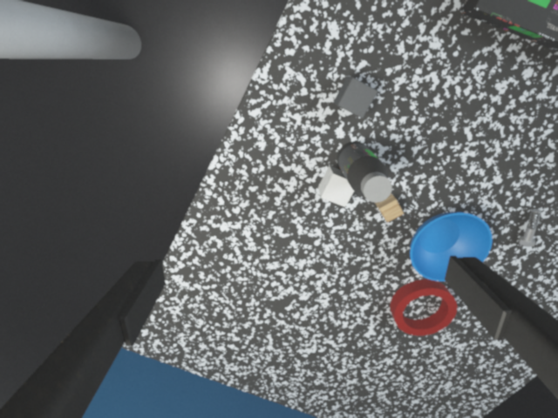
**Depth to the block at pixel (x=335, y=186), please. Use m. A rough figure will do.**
~0.43 metres

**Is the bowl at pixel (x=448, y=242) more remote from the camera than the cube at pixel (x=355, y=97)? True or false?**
true

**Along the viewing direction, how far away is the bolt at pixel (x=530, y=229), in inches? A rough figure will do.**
~19 inches

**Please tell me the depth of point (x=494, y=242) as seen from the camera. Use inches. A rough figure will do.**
~20 inches

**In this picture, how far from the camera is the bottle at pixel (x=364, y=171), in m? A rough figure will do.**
~0.35 metres

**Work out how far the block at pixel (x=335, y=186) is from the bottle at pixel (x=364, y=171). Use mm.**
~80 millimetres

